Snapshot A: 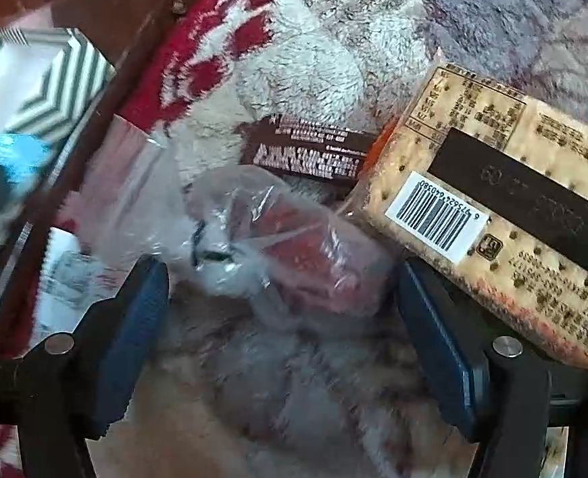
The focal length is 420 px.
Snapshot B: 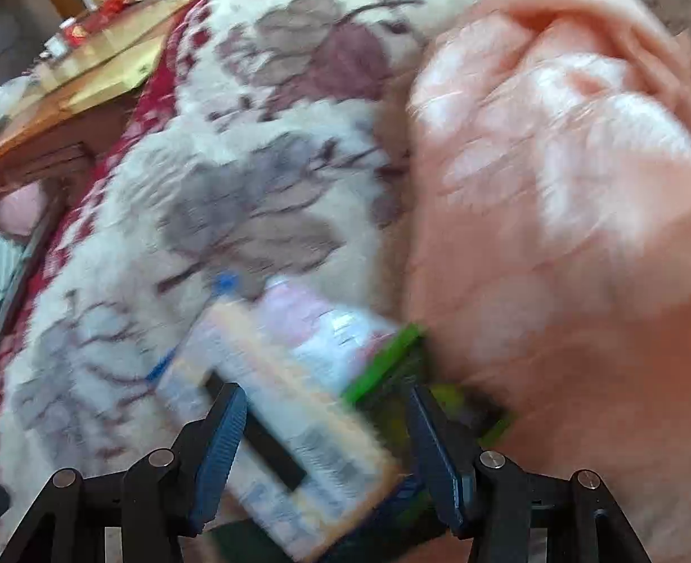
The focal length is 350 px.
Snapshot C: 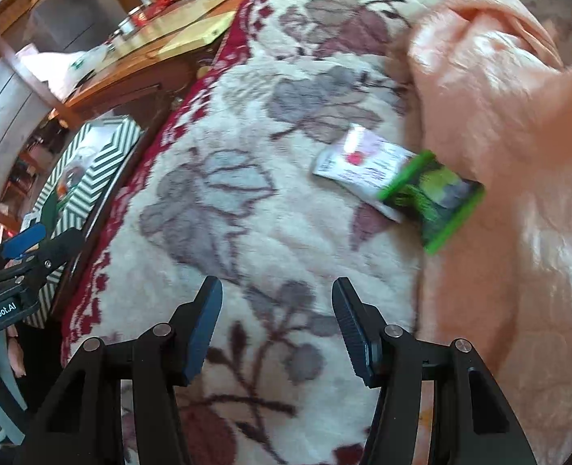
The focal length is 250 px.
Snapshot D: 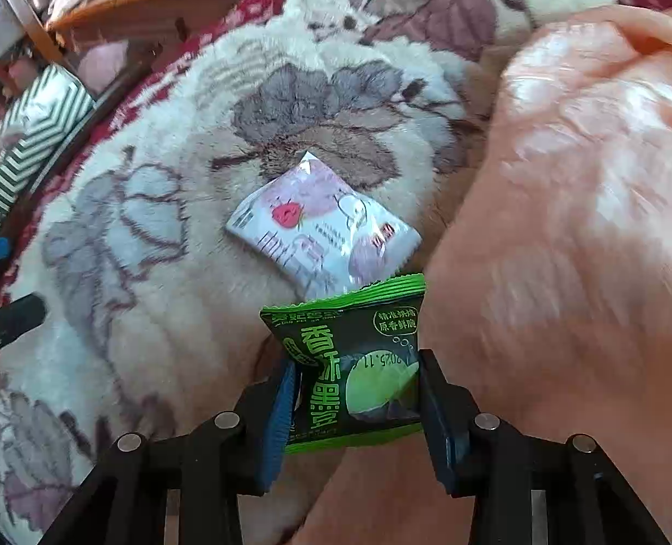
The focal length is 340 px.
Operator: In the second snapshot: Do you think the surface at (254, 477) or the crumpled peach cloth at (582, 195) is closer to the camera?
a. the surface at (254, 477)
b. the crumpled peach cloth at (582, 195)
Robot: b. the crumpled peach cloth at (582, 195)
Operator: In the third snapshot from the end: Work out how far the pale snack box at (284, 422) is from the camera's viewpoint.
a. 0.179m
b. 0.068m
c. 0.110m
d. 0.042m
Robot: c. 0.110m
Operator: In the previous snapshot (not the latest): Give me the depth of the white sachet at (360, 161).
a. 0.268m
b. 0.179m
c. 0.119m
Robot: b. 0.179m
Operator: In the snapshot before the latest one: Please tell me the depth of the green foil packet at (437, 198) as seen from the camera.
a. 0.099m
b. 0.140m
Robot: b. 0.140m
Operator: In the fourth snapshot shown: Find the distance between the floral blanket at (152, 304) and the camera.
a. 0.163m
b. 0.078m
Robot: a. 0.163m
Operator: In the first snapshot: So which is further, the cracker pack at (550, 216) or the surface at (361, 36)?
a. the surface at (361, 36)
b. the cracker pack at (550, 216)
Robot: a. the surface at (361, 36)
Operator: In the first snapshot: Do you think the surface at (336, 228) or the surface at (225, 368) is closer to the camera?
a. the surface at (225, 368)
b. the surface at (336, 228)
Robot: b. the surface at (336, 228)
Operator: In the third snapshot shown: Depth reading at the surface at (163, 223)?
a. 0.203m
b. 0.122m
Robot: a. 0.203m
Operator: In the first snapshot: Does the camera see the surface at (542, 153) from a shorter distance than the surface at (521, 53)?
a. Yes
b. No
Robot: a. Yes
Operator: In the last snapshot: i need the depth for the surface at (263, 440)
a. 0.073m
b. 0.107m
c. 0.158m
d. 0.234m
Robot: a. 0.073m
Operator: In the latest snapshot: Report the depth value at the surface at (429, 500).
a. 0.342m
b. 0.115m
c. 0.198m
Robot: b. 0.115m
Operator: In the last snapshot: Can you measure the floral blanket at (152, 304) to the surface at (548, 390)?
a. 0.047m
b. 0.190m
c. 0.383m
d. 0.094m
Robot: b. 0.190m
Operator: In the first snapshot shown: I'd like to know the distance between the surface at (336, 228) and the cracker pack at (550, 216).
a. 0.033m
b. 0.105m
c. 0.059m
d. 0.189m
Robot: c. 0.059m
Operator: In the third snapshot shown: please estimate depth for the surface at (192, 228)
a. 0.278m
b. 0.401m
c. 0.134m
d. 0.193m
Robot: d. 0.193m
